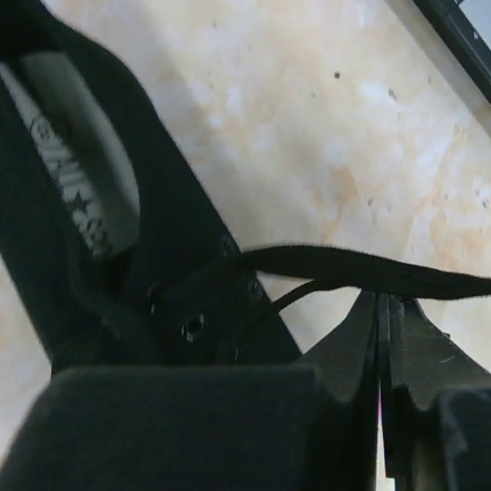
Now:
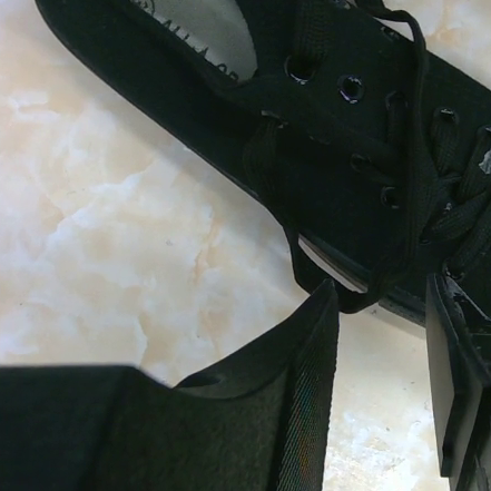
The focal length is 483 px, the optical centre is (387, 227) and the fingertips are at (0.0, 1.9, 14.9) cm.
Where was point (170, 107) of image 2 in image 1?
[16, 247]
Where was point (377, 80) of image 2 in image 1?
[220, 327]
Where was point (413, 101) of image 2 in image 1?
[241, 349]
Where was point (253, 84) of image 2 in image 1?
[108, 300]
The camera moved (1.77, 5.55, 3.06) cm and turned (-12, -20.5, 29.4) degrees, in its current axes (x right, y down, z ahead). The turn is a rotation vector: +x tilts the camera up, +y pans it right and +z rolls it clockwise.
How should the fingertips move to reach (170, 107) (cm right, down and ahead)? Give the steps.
Match in image 1: (16, 247)
Lens distortion: small
With the camera's turn undone = (16, 247) rotated by (12, 20.5, -29.4) degrees = (259, 263)
Shift in y = 263 - 107 = 156 px
Pixels from centre = 263 - 227 = 36 px
Depth = (focal length · move down - pixels from centre · move ahead) / shift = (483 · 5.55 - 36 · 3.06) / 156 = (2680.65 - 110.16) / 156 = 2570.49 / 156 = 16.5 cm
Right of the camera = (x - centre x) · depth / focal length = (170 - 387) · 16.5 / 483 = -7.4 cm
Down from the camera = (y - centre y) · depth / focal length = (107 - 227) · 16.5 / 483 = -4.1 cm
From the fingertips = (right, down, depth) - fingertips = (-7.4, -4.1, 16.5) - (0.0, 1.9, 14.9) = (-7.4, -6.0, 1.6) cm
Would the fingertips close on that exact spot? no
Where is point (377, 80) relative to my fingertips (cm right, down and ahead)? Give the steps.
Match in image 1: (220, 327)
Lens distortion: small
With the camera's turn undone = (220, 327) rotated by (12, 20.5, -29.4) degrees = (435, 248)
Shift in y = 248 - 80 = 168 px
Pixels from centre = 248 - 227 = 21 px
Depth = (focal length · move down - pixels from centre · move ahead) / shift = (483 · 5.55 - 21 · 3.06) / 168 = (2680.65 - 64.26) / 168 = 2616.39 / 168 = 15.6 cm
Right of the camera = (x - centre x) · depth / focal length = (377 - 387) · 15.6 / 483 = -0.3 cm
Down from the camera = (y - centre y) · depth / focal length = (80 - 227) · 15.6 / 483 = -4.7 cm
From the fingertips = (right, down, depth) - fingertips = (-0.3, -4.7, 15.6) - (0.0, 1.9, 14.9) = (-0.3, -6.6, 0.7) cm
Would the fingertips close on that exact spot? no
